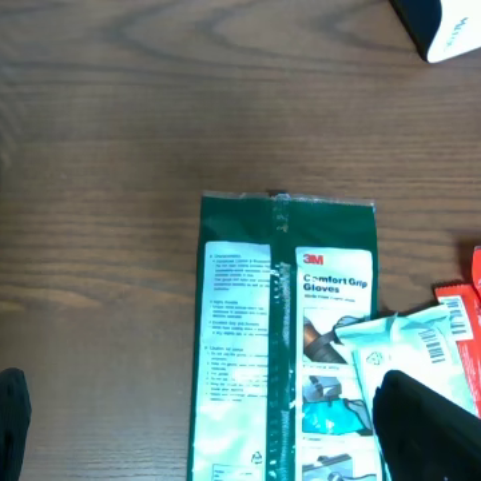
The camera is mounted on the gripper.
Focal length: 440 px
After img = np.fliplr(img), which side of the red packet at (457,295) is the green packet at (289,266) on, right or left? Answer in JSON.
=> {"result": "right"}
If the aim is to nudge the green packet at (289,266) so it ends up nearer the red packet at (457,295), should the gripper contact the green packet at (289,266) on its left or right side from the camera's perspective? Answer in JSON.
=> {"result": "left"}
